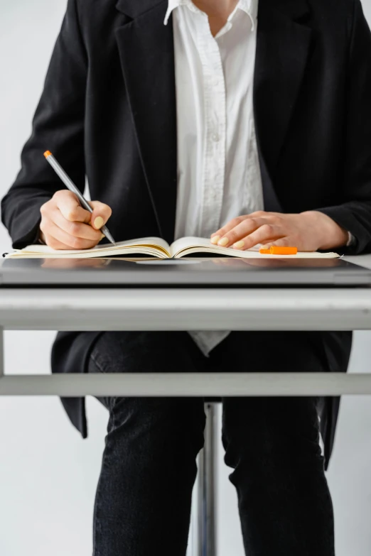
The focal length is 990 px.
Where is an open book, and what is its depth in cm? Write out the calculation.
Location: (153, 251)
Opposite edges: (8, 254), (335, 254)
Apparent size = 335 - 8 = 327 px
Physical size ~ 28.5 cm
Depth = focal length * physical size / apparent size = 990 * 28.5 / 327 = 86.3 cm
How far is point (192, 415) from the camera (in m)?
0.93
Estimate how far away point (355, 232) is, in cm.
100.6
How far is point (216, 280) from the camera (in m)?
0.69
